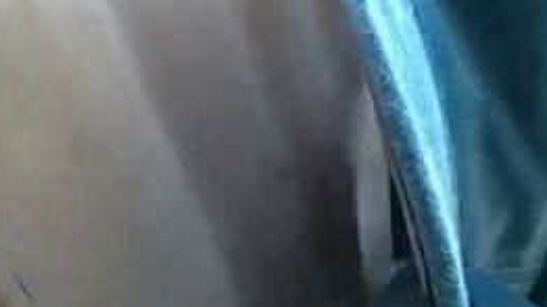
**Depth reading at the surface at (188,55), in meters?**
0.194 meters

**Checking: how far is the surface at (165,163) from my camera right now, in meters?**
0.187 meters

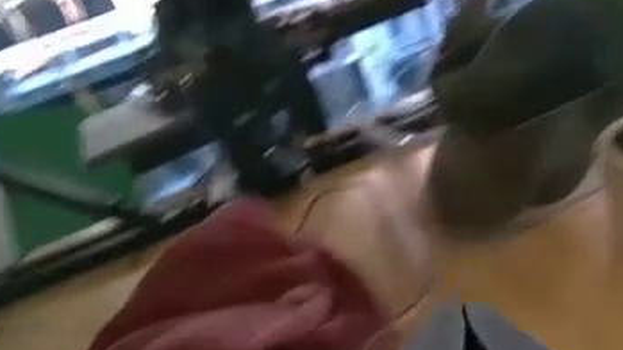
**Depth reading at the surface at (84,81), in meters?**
3.583 meters

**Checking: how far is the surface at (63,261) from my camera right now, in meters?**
0.772 meters

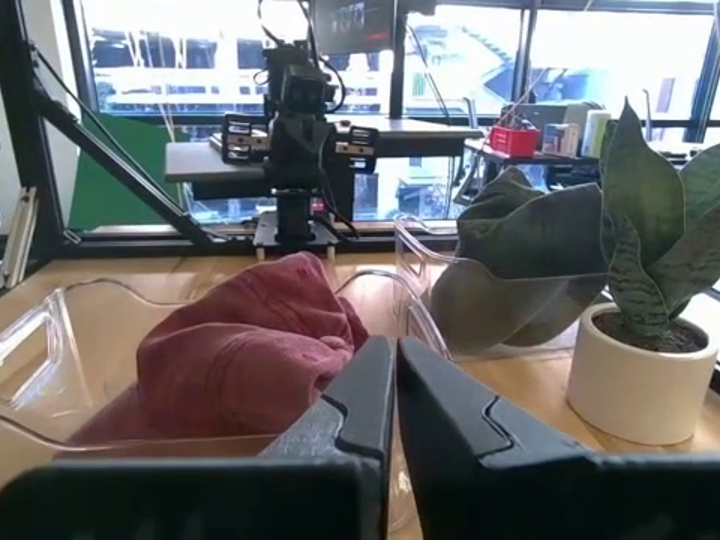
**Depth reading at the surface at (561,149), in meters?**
2.556 meters

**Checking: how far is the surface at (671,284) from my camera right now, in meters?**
0.356 meters

